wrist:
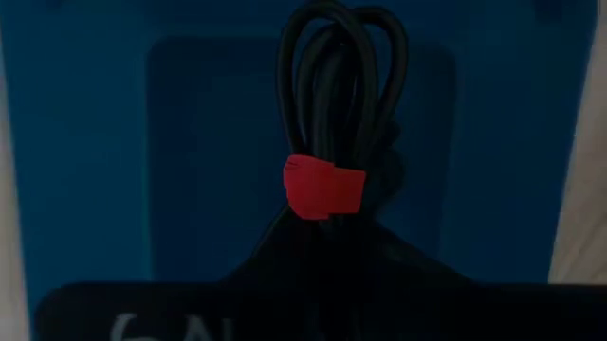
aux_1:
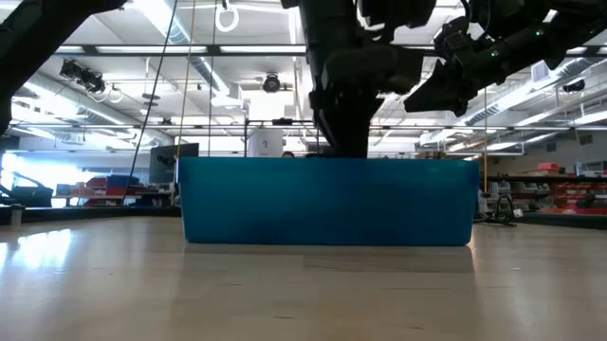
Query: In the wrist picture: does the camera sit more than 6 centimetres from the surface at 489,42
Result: Yes
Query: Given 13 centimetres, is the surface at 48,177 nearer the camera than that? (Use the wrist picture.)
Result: No
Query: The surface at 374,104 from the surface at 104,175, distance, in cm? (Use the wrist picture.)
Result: ~14.3 centimetres
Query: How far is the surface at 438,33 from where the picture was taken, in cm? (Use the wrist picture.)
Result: ~14.1 centimetres
